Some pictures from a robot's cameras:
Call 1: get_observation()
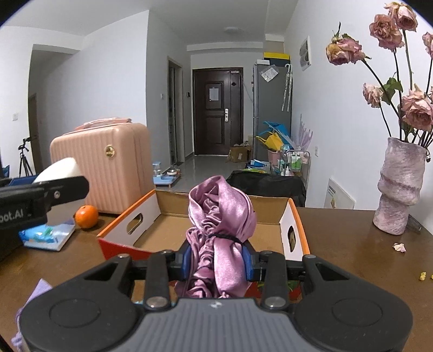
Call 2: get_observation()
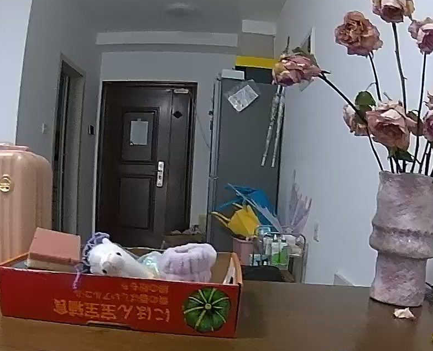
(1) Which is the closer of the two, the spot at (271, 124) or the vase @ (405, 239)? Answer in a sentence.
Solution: The vase @ (405, 239) is closer.
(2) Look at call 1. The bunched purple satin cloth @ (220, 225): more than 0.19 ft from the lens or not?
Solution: Yes.
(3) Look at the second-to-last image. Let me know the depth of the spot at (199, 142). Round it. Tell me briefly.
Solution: Looks like 15 ft.
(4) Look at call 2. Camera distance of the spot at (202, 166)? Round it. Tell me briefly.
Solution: Estimated at 16 ft.
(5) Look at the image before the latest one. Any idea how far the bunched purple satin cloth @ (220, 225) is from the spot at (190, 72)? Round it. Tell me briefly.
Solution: Around 16 ft.
